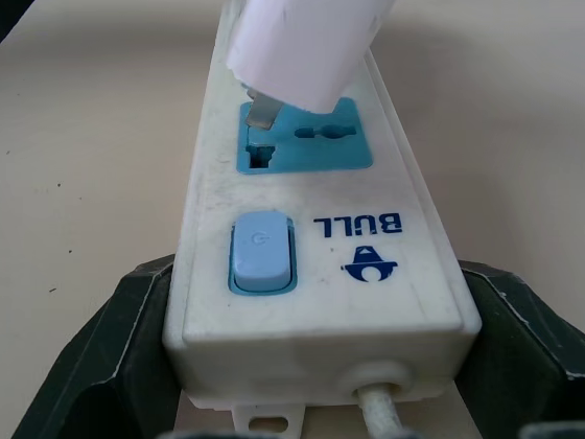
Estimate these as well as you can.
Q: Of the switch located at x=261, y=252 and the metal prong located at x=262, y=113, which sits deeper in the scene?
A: I think the metal prong.
